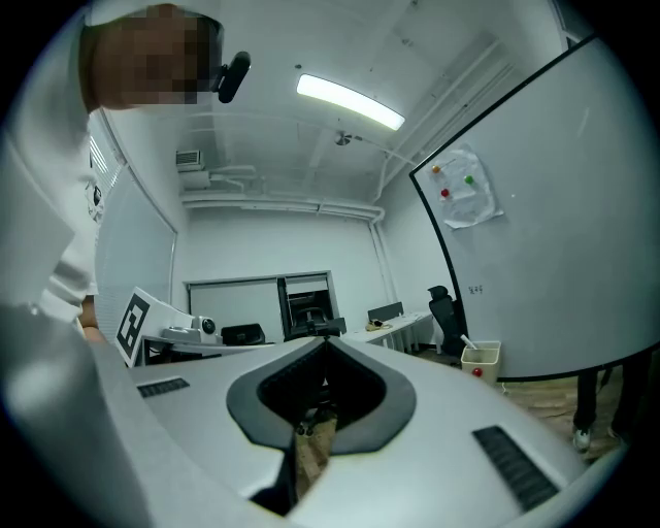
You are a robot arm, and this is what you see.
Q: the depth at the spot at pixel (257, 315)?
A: Its depth is about 198.0 centimeters.
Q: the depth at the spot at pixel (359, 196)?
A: Its depth is about 321.7 centimeters.
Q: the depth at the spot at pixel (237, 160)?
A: Its depth is about 203.8 centimeters.
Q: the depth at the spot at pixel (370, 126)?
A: Its depth is about 188.4 centimeters.
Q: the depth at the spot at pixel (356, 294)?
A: Its depth is about 258.3 centimeters.
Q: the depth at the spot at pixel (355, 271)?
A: Its depth is about 271.8 centimeters.
